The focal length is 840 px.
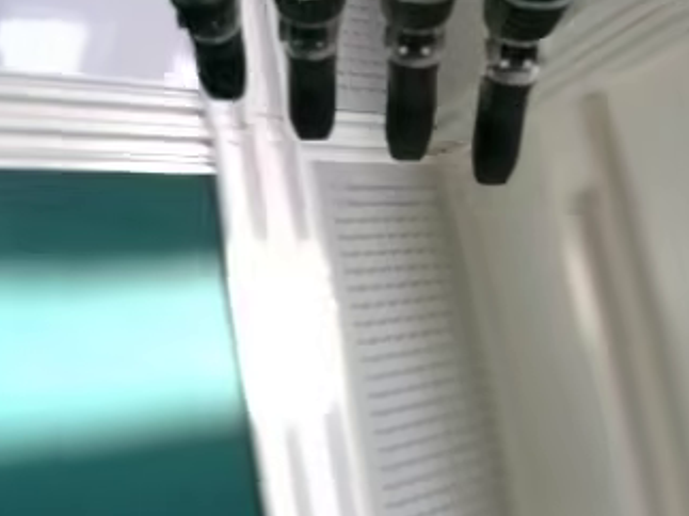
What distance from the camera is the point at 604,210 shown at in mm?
819

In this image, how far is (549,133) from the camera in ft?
2.728

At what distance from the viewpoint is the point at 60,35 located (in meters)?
0.801

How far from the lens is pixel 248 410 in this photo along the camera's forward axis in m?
0.801
